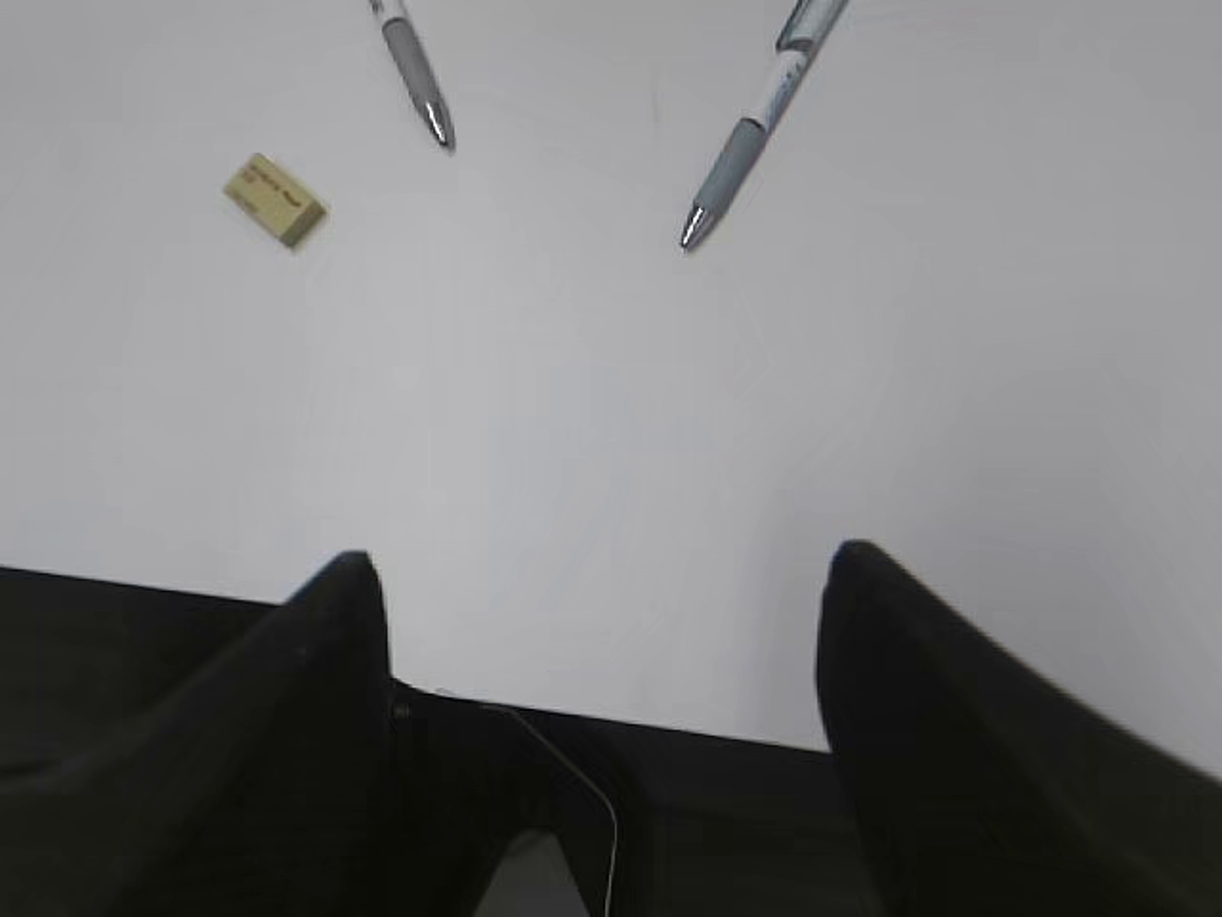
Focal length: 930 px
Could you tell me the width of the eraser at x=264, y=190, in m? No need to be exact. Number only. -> 0.02
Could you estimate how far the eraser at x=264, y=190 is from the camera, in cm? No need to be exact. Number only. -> 36
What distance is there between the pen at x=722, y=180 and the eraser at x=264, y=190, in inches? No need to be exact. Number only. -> 7
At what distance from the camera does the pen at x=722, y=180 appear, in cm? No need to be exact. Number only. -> 35
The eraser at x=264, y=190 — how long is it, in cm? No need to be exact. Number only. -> 4
